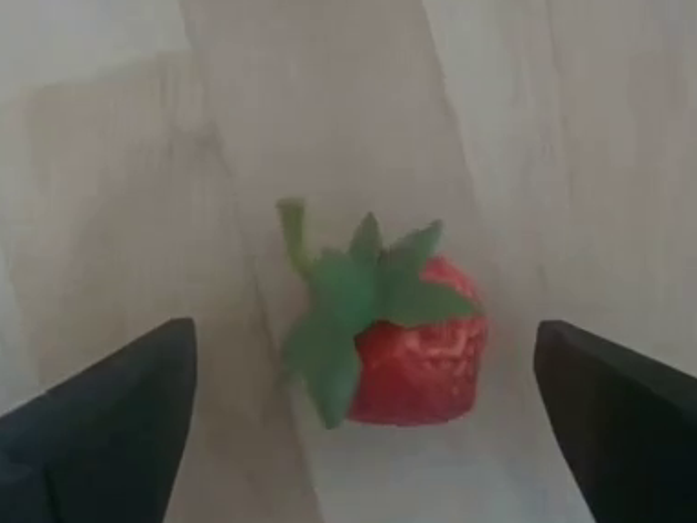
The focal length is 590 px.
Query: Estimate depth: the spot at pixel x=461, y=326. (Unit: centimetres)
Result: 9.9 cm.
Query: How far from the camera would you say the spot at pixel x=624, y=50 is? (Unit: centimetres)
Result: 12.7 cm.
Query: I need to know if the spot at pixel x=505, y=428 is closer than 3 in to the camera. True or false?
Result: False.
